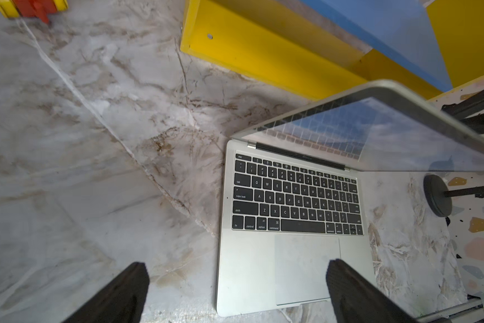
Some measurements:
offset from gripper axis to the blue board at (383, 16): 21.3 cm right, 14.4 cm up.
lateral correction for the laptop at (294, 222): Right.
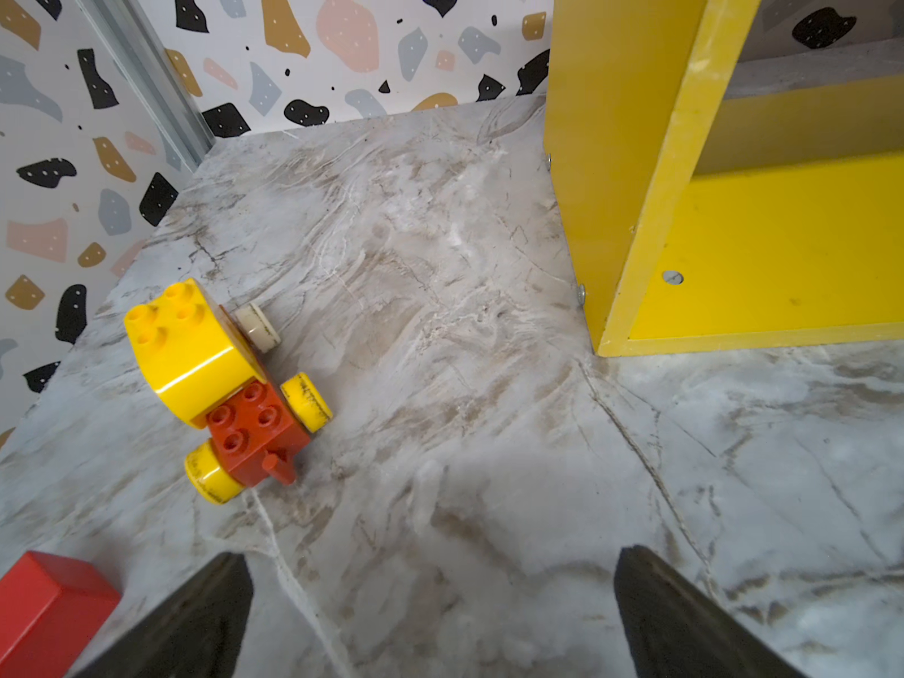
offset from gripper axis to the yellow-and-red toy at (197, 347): 9.2 cm left, 2.3 cm up.
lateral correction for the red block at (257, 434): Left.
